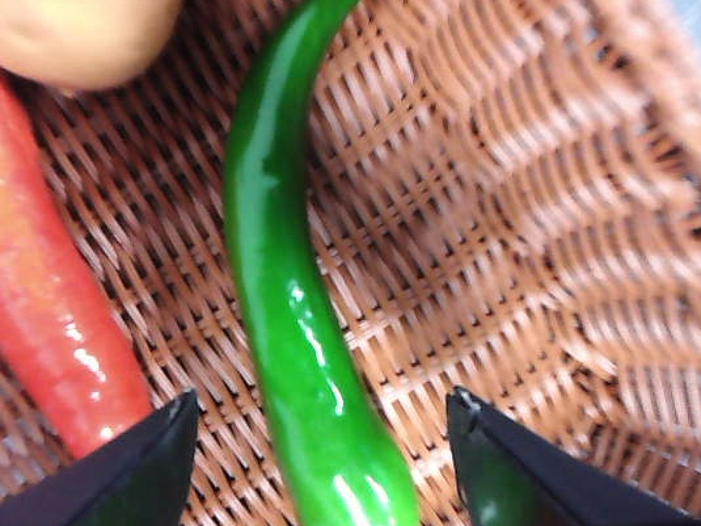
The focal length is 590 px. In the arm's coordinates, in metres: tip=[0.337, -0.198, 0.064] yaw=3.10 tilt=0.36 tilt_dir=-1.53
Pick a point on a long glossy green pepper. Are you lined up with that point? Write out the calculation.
Long glossy green pepper: at (295, 325)
Spot straight below the gripper: (325, 397)
Error right in the picture ≈ -0.008 m
Error up in the picture ≈ 0.018 m
Picture right, in the arm's axes = (cos(yaw), sin(yaw)) = (cos(3.10), sin(3.10)) = (-0.999, 0.042)
Picture up, in the arm's axes = (-sin(yaw), cos(yaw)) = (-0.042, -0.999)
Move = error right × picture right + error up × picture up = -0.008 × (-0.999, 0.042) + 0.018 × (-0.042, -0.999) = (0.007, -0.018) m
Target = tip + move = (0.337, -0.198) + (0.007, -0.018) = (0.344, -0.216) m
Distance to move = √(0.007² + (-0.018)²) = 0.019 m
Lined up (within 0.02 m)? 0.019 < 0.02, so yes
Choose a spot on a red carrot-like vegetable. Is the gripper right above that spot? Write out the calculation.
Red carrot-like vegetable: at (7, 248)
Spot straight below the gripper: (325, 397)
Error right in the picture ≈ -0.075 m
Error up in the picture ≈ 0.037 m
Picture right, in the arm's axes = (cos(yaw), sin(yaw)) = (cos(3.10), sin(3.10)) = (-0.999, 0.042)
Picture up, in the arm's axes = (-sin(yaw), cos(yaw)) = (-0.042, -0.999)
Move = error right × picture right + error up × picture up = -0.075 × (-0.999, 0.042) + 0.037 × (-0.042, -0.999) = (0.073, -0.040) m
Target = tip + move = (0.337, -0.198) + (0.073, -0.040) = (0.410, -0.238) m
Distance to move = √(0.073² + (-0.040)²) = 0.083 m
Lined up (within 0.02 m)? 0.083 ≥ 0.02, so no
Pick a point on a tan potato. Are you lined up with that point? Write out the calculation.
Tan potato: at (60, 19)
Spot straight below the gripper: (325, 397)
Error right in the picture ≈ -0.052 m
Error up in the picture ≈ 0.082 m
Picture right, in the arm's axes = (cos(yaw), sin(yaw)) = (cos(3.10), sin(3.10)) = (-0.999, 0.042)
Picture up, in the arm's axes = (-sin(yaw), cos(yaw)) = (-0.042, -0.999)
Move = error right × picture right + error up × picture up = -0.052 × (-0.999, 0.042) + 0.082 × (-0.042, -0.999) = (0.049, -0.084) m
Target = tip + move = (0.337, -0.198) + (0.049, -0.084) = (0.386, -0.282) m
Distance to move = √(0.049² + (-0.084)²) = 0.097 m
Lined up (within 0.02 m)? 0.097 ≥ 0.02, so no
